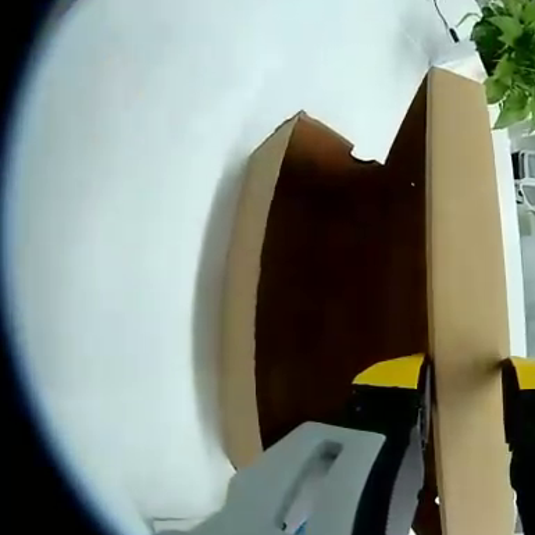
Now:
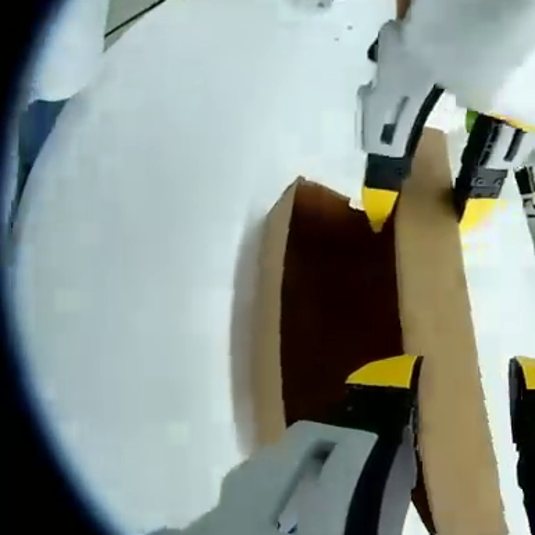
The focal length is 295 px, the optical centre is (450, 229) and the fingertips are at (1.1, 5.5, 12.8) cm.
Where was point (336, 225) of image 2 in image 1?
[333, 176]
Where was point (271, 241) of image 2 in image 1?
[257, 182]
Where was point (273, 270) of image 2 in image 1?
[254, 219]
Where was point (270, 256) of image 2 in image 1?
[253, 200]
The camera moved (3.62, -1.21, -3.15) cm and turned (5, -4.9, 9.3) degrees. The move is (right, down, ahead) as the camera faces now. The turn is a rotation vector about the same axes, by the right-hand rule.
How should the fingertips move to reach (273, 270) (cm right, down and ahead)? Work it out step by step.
Match in image 1: (254, 219)
Lens distortion: too large to triangulate
Estimated depth ≈ 22.7 cm
Right of the camera ≈ -15.8 cm
Down from the camera ≈ 3.6 cm
From the fingertips = (right, down, depth) - fingertips = (-15.8, 3.6, 22.7) - (1.1, 5.5, 12.8) = (-16.9, -1.9, 9.9) cm
Between the fingers? no
